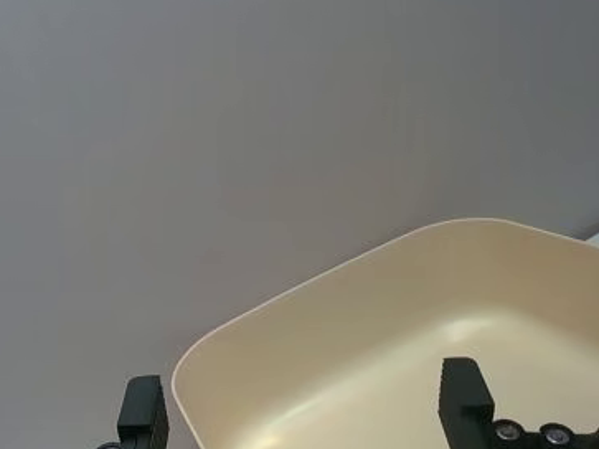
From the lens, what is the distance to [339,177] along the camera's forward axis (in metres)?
0.419

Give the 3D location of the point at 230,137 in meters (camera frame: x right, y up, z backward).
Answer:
(-0.040, 0.050, -0.377)

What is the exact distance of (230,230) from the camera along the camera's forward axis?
38.9 cm

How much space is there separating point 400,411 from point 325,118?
0.608 feet

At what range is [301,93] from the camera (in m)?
0.392

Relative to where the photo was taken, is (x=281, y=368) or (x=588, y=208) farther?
(x=588, y=208)

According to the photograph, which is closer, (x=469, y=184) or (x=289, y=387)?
(x=289, y=387)

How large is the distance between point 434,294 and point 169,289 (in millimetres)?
187

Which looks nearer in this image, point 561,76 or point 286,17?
point 286,17

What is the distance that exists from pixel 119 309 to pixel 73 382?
4.9 centimetres

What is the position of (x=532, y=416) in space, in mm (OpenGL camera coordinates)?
(130, -107, -363)

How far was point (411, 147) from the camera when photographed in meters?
0.441

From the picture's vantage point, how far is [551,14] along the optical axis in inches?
18.63

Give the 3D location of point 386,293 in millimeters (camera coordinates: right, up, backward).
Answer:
(58, -46, -439)

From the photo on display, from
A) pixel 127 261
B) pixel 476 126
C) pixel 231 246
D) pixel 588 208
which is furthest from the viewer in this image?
pixel 588 208

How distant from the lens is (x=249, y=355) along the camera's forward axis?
39.8cm

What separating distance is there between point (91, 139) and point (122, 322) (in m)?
0.106

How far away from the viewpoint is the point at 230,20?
36.2 cm

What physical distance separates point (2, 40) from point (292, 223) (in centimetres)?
19.2

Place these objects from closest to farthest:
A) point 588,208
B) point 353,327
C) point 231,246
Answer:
point 231,246 < point 353,327 < point 588,208

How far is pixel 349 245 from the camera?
17.09 inches

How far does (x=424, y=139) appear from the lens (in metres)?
0.445

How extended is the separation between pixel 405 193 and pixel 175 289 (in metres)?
0.169
